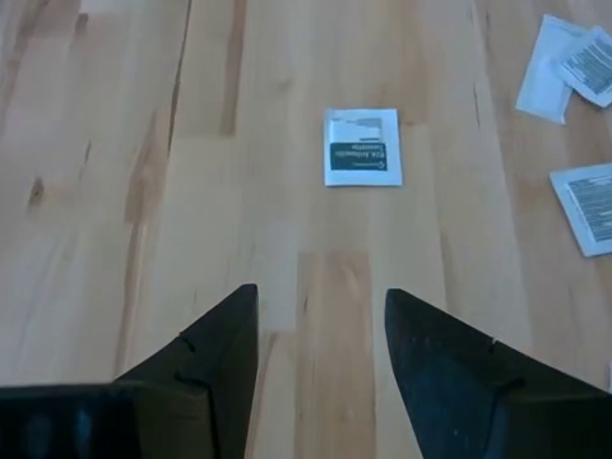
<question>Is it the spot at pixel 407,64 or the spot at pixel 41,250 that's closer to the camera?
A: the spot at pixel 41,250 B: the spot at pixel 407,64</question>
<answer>A</answer>
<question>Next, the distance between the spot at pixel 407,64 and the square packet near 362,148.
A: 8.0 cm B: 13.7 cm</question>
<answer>A</answer>
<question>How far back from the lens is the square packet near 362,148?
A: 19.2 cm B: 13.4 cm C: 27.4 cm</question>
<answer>C</answer>
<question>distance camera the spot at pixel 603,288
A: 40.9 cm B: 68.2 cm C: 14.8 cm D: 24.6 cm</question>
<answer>D</answer>
